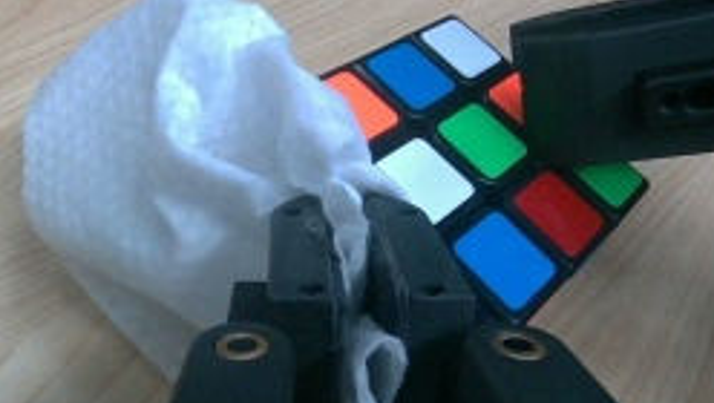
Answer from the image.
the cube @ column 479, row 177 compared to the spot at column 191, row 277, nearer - The spot at column 191, row 277
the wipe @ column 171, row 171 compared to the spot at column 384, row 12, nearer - The wipe @ column 171, row 171
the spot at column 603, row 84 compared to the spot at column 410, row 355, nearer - The spot at column 410, row 355
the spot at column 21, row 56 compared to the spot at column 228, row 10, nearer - The spot at column 228, row 10
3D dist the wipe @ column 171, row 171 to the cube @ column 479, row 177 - 0.055 m
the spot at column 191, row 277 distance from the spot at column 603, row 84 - 0.078 m
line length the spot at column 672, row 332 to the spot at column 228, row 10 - 0.161 m
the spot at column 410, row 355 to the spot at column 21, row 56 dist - 0.144 m
